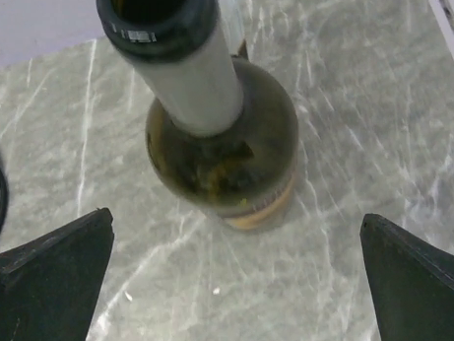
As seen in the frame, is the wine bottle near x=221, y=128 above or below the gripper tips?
above
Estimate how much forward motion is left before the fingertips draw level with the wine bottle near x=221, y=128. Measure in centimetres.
approx. 3.3 centimetres
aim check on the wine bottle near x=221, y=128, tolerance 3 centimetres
yes
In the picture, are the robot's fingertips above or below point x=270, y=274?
above
